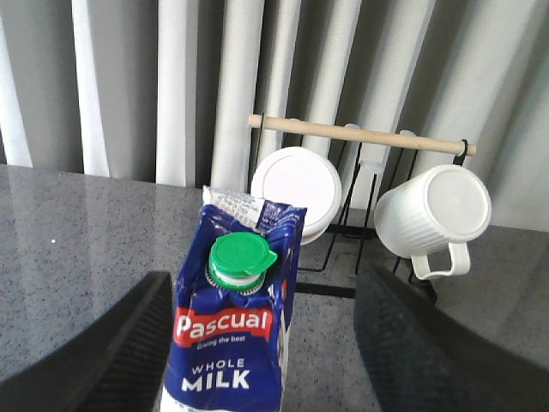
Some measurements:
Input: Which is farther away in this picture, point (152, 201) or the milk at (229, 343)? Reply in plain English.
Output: Farther: point (152, 201)
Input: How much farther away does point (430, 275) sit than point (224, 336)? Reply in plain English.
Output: Looks like 22.1 cm.
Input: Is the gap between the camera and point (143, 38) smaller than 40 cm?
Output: No.
